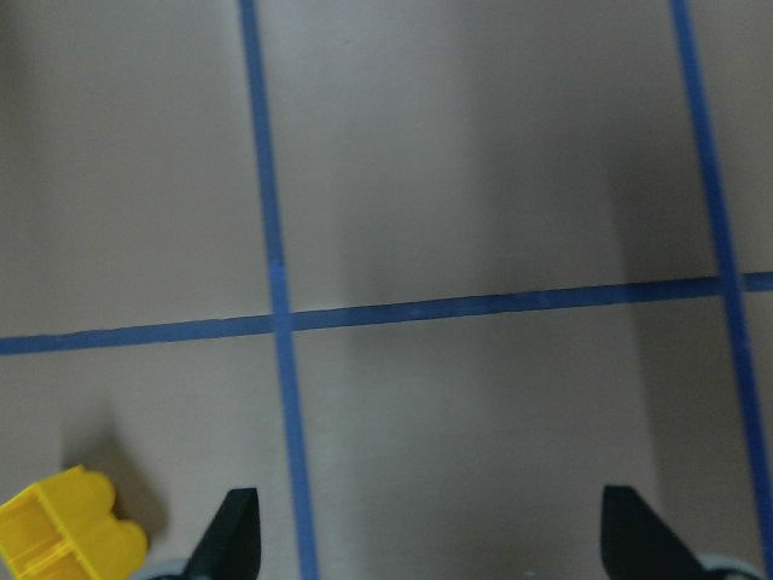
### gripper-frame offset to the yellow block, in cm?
16.8 left, 6.5 down, 9.7 forward

